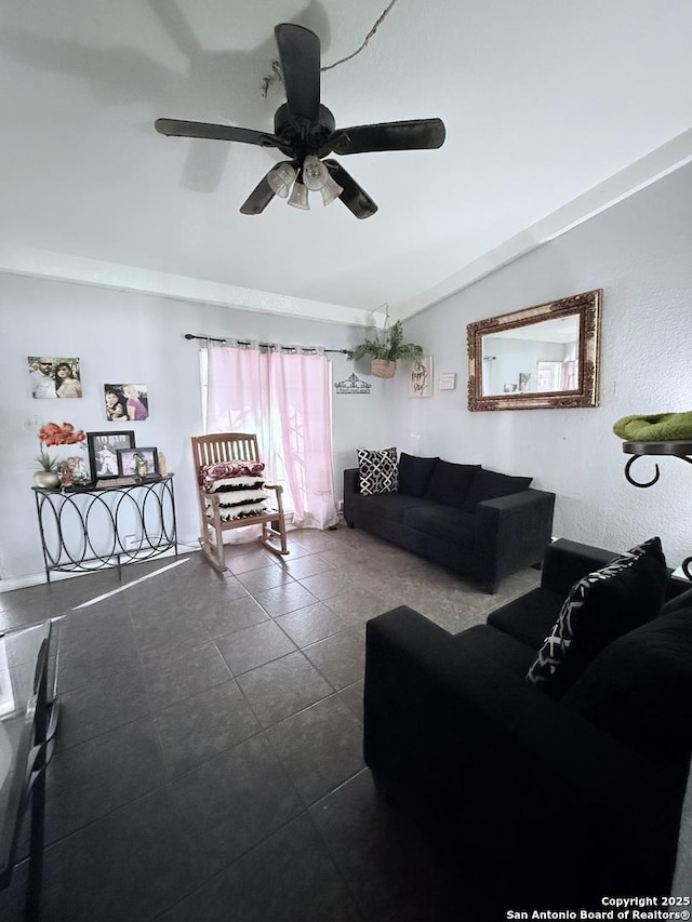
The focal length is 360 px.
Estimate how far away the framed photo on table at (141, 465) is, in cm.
292.8
